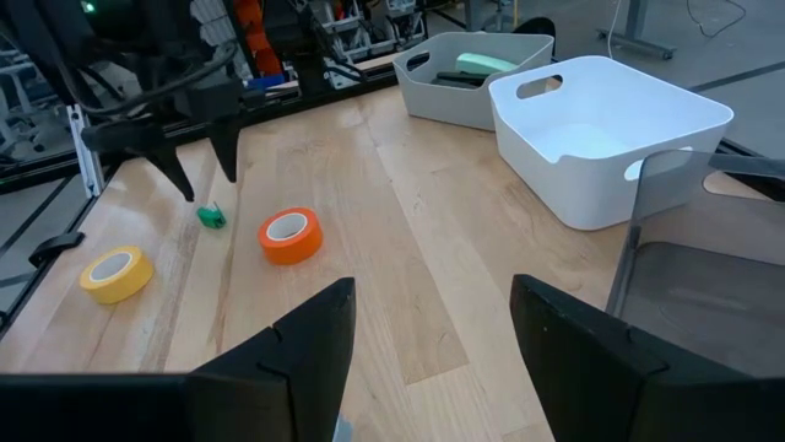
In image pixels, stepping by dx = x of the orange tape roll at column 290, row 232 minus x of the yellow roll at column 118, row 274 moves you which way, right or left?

right

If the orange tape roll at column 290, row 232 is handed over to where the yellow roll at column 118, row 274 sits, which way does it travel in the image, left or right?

left

